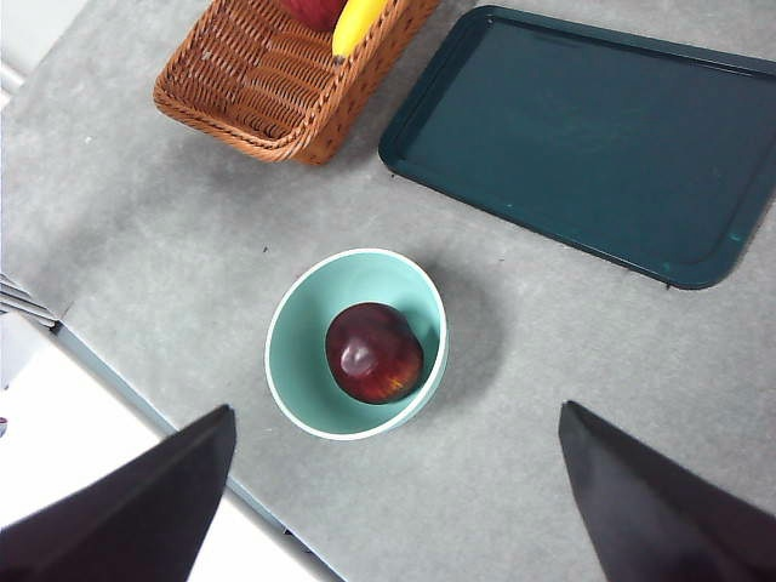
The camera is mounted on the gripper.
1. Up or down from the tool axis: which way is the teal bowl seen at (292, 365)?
down
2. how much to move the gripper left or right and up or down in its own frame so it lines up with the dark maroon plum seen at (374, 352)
left by 1.5 cm, down by 8.0 cm
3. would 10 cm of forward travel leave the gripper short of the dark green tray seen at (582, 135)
yes
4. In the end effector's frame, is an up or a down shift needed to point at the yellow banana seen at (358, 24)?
up
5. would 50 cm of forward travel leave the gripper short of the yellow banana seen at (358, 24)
no
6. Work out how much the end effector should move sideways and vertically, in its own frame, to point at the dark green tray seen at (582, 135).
right by 12.9 cm, up by 3.4 cm
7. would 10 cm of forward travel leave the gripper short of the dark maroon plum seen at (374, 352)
yes
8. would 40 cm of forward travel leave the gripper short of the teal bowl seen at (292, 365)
no
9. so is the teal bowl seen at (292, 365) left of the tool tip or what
yes
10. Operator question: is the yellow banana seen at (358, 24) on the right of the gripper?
no
